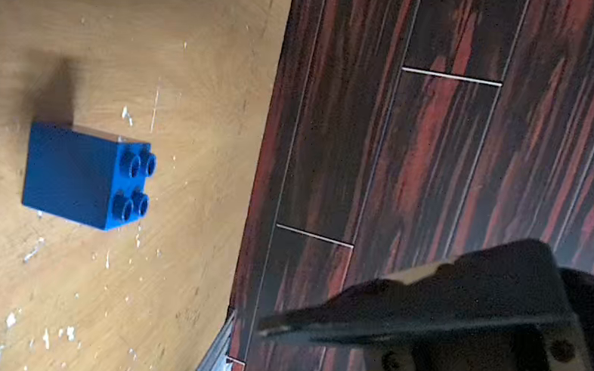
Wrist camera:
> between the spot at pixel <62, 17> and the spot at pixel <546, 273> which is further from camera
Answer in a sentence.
The spot at pixel <62, 17> is more distant.
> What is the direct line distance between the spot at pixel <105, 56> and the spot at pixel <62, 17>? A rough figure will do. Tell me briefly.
Around 4 centimetres, point to point.
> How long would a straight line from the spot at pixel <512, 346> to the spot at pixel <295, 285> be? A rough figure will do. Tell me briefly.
Looks like 64 centimetres.
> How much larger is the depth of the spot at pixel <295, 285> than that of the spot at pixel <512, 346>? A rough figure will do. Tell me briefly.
63 centimetres, approximately.
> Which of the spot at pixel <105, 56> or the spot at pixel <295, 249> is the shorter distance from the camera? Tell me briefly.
Going with the spot at pixel <105, 56>.
